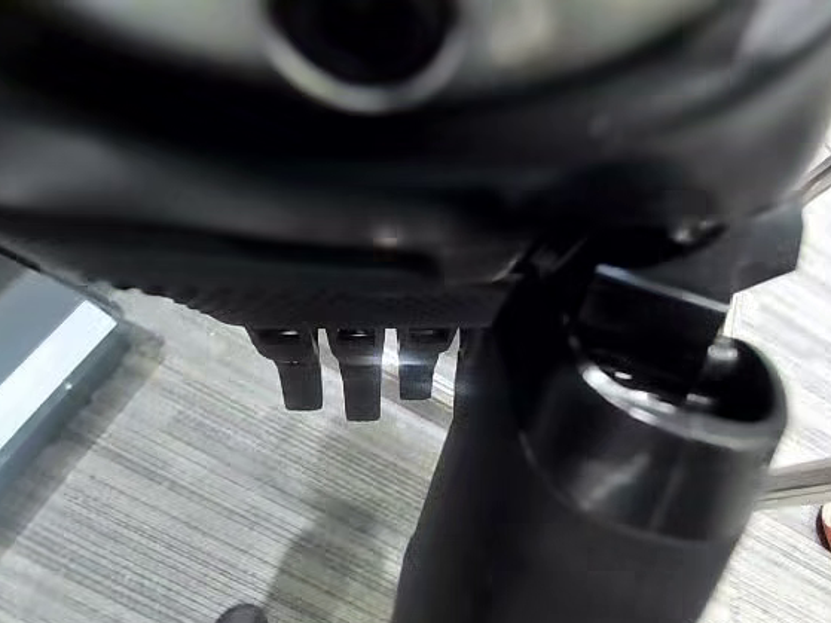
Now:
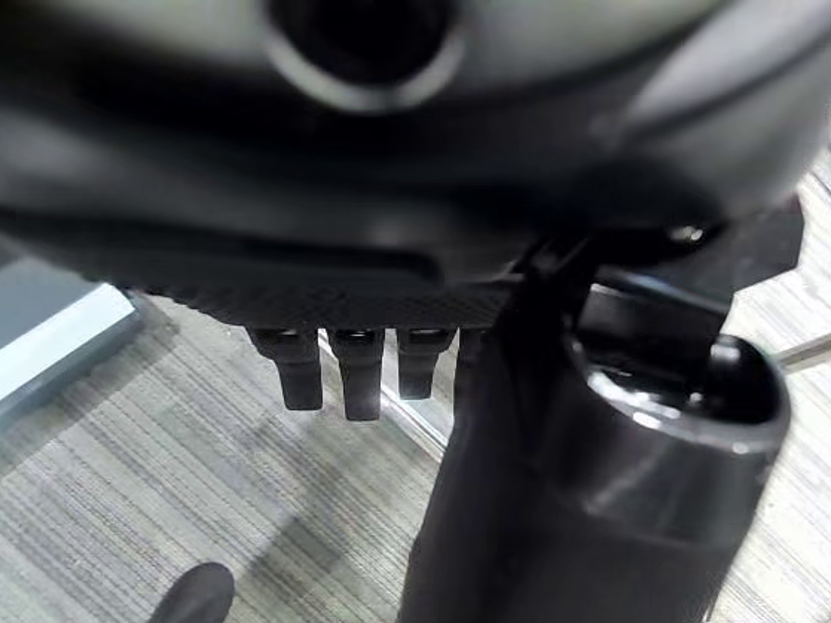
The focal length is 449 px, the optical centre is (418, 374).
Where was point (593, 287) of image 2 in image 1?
on the gripper
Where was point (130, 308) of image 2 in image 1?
[108, 330]
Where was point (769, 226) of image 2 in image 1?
on the gripper
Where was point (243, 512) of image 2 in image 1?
[269, 496]
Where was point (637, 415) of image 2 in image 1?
on the gripper
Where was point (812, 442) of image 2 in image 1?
[794, 310]
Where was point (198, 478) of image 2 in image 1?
[219, 474]
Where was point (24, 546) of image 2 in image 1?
[72, 574]
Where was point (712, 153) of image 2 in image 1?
on the gripper
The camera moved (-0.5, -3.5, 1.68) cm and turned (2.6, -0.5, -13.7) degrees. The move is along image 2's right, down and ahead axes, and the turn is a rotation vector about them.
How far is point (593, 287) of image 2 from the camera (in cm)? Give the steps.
Match in image 1: it moves with the camera, so can't triangulate
Depth ~ 6.2 cm
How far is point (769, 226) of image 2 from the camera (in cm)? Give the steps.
Match in image 1: it moves with the camera, so can't triangulate
Depth ~ 6.3 cm
